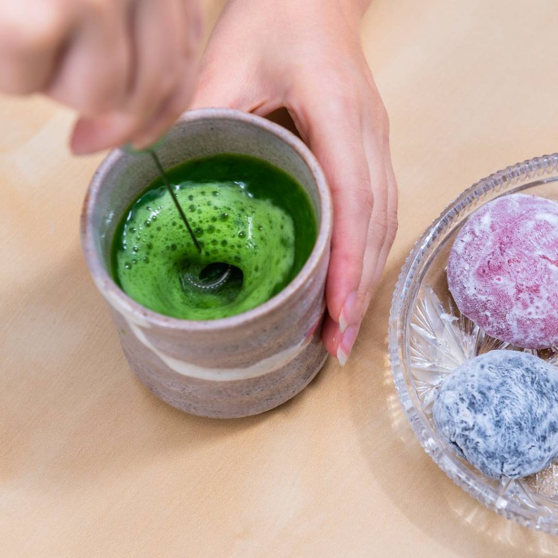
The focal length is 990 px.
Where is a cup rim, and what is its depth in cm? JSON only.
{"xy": [236, 318], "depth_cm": 30.0}
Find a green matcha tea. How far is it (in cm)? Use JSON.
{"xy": [224, 232], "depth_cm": 35.8}
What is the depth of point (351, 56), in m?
0.406
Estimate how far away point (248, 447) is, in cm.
39.0
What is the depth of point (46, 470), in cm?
38.9
